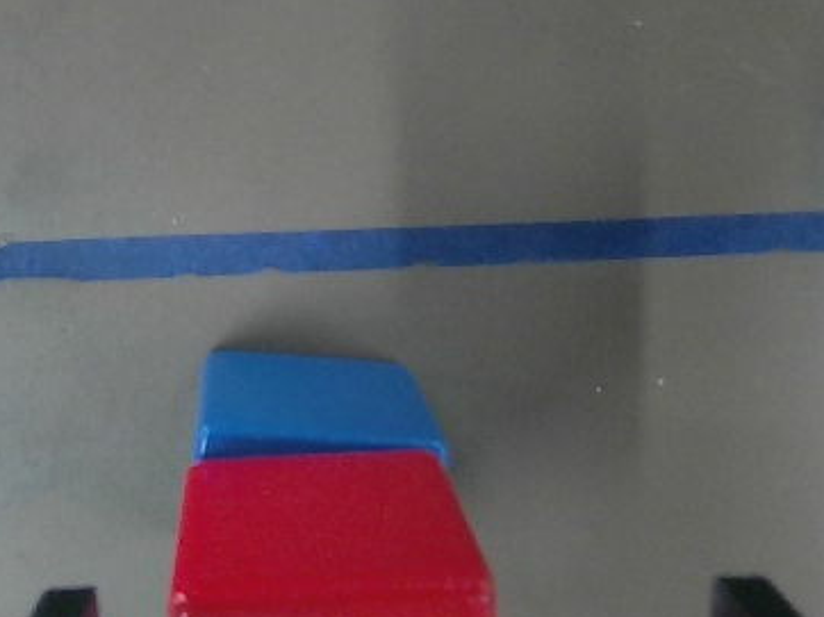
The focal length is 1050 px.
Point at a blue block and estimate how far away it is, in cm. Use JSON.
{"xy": [262, 401], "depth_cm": 21.7}
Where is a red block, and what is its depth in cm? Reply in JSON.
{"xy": [333, 588], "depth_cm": 15.9}
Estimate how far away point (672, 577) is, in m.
0.267
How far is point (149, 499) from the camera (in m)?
0.252
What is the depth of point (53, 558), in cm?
25.4
